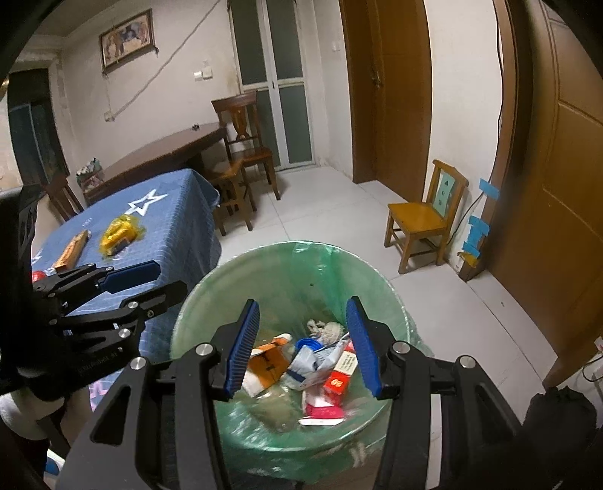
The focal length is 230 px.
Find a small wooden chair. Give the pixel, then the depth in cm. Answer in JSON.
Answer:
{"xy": [424, 222], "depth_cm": 100.7}

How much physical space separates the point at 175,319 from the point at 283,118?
7.527 feet

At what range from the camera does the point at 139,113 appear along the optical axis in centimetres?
146.4

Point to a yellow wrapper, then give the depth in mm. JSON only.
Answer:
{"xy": [119, 233], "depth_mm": 316}

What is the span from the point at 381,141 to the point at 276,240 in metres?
1.192

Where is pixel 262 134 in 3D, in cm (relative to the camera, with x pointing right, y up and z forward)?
(-42.8, 116.3, 211.4)

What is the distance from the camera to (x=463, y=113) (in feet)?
2.322

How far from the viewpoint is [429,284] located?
40.54 inches

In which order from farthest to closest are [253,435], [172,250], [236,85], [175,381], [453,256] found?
[236,85]
[453,256]
[172,250]
[253,435]
[175,381]

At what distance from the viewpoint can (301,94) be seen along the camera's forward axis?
194.3cm

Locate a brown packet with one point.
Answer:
(72, 250)

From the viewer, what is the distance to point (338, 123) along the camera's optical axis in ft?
6.262

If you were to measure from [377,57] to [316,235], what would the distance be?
1.480m

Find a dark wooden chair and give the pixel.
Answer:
(241, 158)

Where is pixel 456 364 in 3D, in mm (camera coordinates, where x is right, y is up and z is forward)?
(56, -43, 64)

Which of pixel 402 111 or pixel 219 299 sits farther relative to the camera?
pixel 402 111

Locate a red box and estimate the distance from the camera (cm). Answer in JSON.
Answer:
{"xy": [341, 378], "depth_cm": 22.5}

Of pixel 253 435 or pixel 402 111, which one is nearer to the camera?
pixel 253 435

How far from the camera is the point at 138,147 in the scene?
1646 millimetres

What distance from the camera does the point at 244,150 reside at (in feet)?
6.329

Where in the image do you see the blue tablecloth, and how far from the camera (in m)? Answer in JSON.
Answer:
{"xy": [177, 226], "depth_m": 0.384}

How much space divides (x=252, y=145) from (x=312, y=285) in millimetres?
2053

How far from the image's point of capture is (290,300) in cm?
32.4
